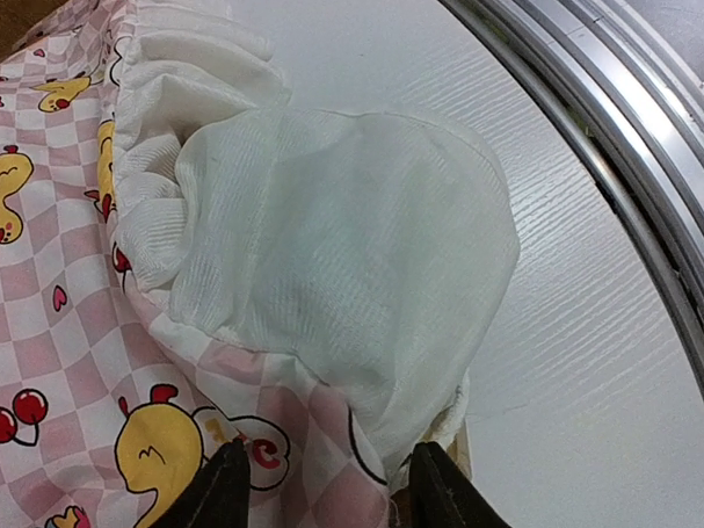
The camera is separated from point (x=522, y=443) by 191 millimetres.
Between point (x=577, y=280) and point (x=11, y=326), the more distant from the lens is point (x=577, y=280).
Of point (x=142, y=483) and point (x=631, y=77), the more distant from the viewpoint is point (x=631, y=77).
distance from point (x=11, y=326) to point (x=278, y=387) is roughly 103 millimetres
Along the camera's viewing axis, point (x=278, y=387) is 93 millimetres out.
The distance from point (x=577, y=280) to point (x=522, y=443) is 95 millimetres.
The scene depth at point (x=556, y=290) is 199 millimetres.
